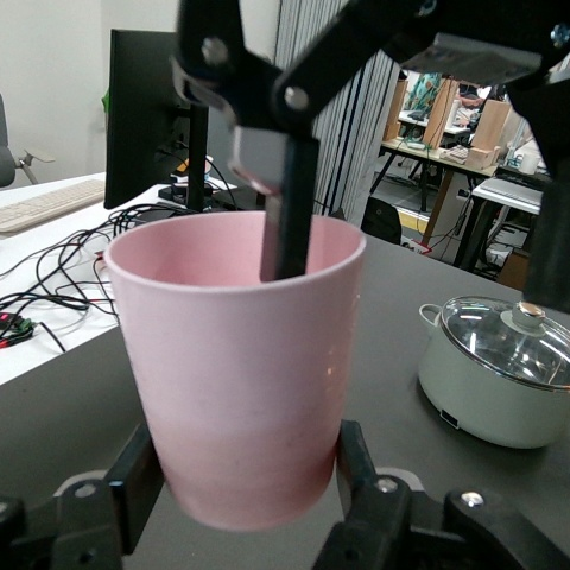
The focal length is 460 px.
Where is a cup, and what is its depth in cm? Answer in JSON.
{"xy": [240, 369], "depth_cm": 9.7}
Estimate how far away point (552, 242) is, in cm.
17.2
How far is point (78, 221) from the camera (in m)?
1.16
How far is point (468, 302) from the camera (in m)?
0.79
